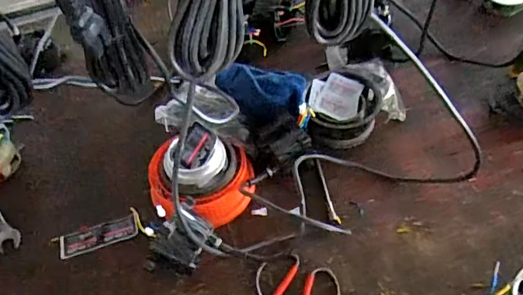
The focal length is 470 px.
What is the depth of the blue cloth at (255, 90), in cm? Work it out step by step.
Opposite edges: (215, 83), (303, 98)
True size ~ 15.0 cm
Size in pixels = sqrt((303 - 215)**2 + (98 - 83)**2) = 89 px
Distance from the camera = focal length * true size / size in pixels = 470 * 15.0 / 89 = 79.2 cm
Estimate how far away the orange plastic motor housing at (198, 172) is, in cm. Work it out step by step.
Opposite edges: (147, 176), (254, 175)
True size ~ 16.6 cm
Size in pixels = sqrt((254 - 147)**2 + (176 - 175)**2) = 107 px
Distance from the camera = focal length * true size / size in pixels = 470 * 16.6 / 107 = 72.9 cm
